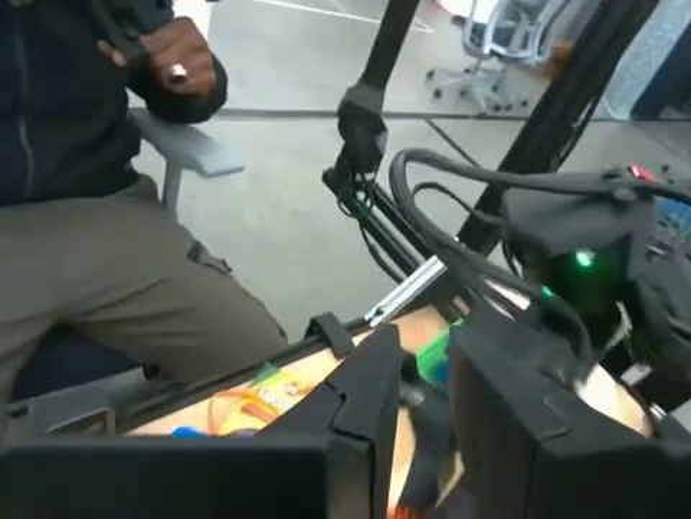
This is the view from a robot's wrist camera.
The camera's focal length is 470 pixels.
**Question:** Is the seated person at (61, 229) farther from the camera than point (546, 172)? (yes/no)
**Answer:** Yes.

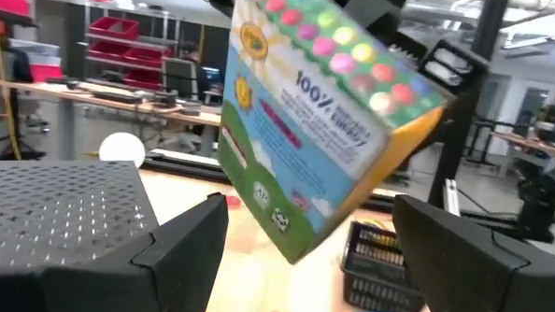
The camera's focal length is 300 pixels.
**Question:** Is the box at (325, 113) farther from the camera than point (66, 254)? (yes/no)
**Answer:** No.

